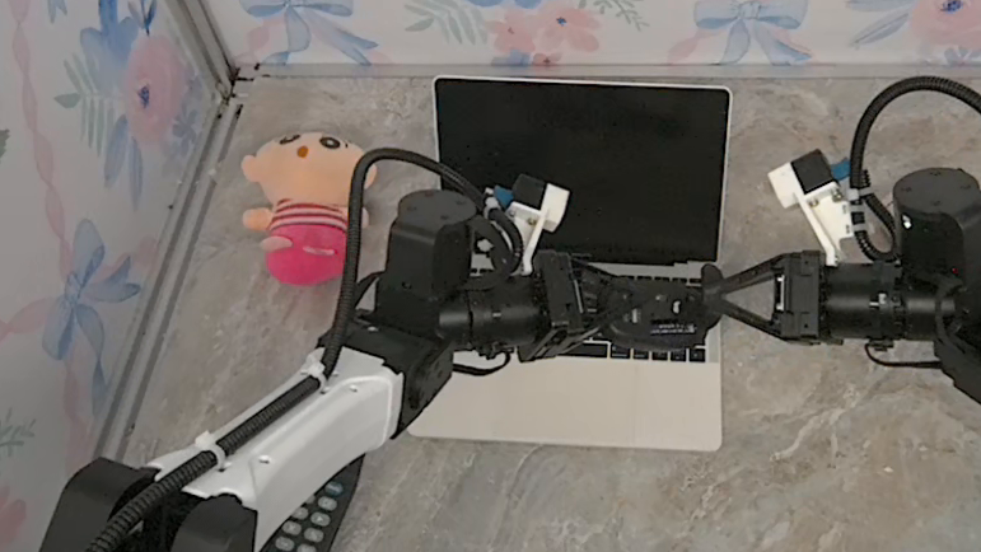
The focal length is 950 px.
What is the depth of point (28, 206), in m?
0.886
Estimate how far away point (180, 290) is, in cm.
104.7
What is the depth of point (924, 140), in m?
1.161
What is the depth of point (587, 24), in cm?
120.5
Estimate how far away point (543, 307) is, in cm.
73.5
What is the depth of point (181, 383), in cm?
95.9
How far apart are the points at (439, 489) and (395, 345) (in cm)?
28.9
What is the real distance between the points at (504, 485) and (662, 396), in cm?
17.5
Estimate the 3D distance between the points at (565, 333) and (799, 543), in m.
0.320
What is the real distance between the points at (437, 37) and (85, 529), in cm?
85.3
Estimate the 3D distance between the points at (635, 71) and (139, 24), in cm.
59.1
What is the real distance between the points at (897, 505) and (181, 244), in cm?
82.1
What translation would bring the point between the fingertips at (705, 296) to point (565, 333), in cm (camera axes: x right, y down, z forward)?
-11.0, 2.6, -2.1
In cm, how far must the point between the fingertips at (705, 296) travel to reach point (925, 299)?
17.2
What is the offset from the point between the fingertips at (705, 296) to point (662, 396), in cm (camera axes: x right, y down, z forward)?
-2.6, 12.4, 18.9
